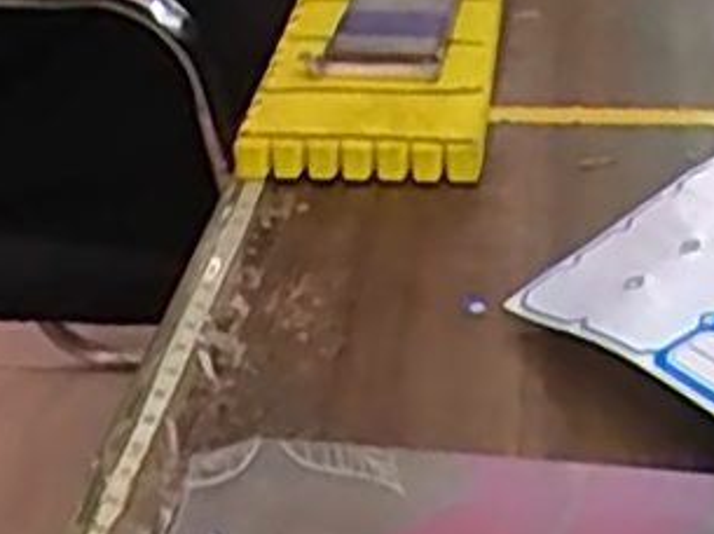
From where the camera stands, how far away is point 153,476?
34.4 centimetres

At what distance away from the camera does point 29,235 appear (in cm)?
89.8

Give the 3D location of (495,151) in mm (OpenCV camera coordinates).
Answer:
(47, -40, 485)

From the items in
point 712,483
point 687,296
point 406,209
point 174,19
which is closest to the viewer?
point 712,483

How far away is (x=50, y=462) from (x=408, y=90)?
3.817 ft

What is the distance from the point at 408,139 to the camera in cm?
45.7

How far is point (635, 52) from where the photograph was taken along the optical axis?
0.56 m

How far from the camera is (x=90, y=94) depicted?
818mm

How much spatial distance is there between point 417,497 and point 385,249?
4.86 inches

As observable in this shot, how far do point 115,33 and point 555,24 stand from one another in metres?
0.30

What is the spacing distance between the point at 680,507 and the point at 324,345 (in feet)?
0.37

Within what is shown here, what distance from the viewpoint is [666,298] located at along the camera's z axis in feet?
1.17

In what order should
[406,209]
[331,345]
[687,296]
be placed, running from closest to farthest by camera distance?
[687,296], [331,345], [406,209]

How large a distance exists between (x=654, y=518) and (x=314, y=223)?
0.17m

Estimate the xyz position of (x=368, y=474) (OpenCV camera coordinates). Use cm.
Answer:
(0.3, 4.8, 32.8)

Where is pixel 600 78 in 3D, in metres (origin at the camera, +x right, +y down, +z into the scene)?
(0.093, -0.072, 0.543)

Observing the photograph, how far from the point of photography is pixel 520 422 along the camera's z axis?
0.35 m

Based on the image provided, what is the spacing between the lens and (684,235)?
0.38m

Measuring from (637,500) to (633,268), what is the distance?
3.12 inches

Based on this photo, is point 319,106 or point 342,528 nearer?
point 342,528

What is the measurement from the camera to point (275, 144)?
462 millimetres

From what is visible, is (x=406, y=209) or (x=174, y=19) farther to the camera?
(x=174, y=19)

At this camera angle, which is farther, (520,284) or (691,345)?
(520,284)
